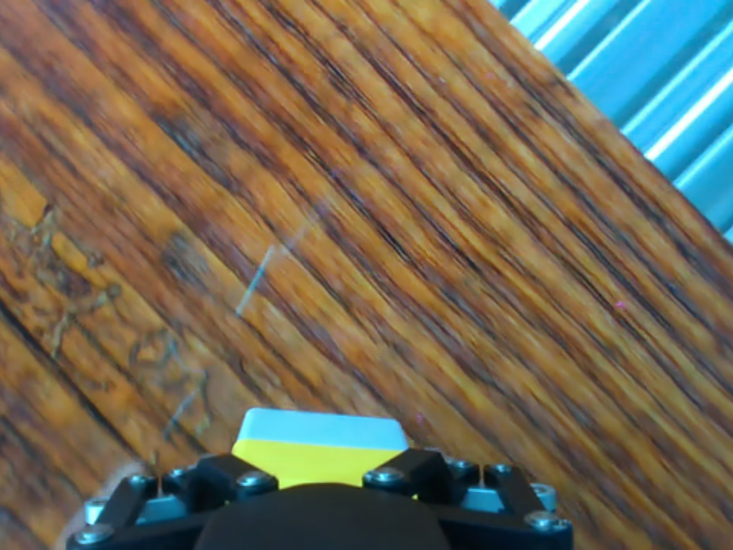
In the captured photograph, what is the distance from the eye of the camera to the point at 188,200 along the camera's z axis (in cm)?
35.4

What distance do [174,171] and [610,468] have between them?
0.278 metres

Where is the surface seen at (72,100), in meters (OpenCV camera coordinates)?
(-0.150, -0.089, 0.345)

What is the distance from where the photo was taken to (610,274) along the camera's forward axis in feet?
1.200

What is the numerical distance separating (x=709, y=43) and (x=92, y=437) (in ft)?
1.239

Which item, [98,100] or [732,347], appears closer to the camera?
[98,100]

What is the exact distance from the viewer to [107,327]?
360mm

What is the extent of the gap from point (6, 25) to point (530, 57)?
0.264 meters

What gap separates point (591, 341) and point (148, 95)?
0.262 meters

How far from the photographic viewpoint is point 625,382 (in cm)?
37.3

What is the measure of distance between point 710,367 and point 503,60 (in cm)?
19.3

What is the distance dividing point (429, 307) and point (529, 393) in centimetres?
7.0

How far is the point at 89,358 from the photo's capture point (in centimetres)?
36.1

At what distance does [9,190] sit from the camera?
0.349 meters

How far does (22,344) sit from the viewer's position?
359mm

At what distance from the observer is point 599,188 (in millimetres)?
360

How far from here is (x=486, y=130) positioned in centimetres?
35.4

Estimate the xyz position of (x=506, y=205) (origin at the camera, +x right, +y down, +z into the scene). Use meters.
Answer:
(0.072, -0.036, 0.359)

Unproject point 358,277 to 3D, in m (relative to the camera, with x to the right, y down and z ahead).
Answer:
(-0.004, 0.001, 0.361)

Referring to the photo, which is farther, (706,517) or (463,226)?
(706,517)

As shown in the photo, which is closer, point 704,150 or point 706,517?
point 704,150
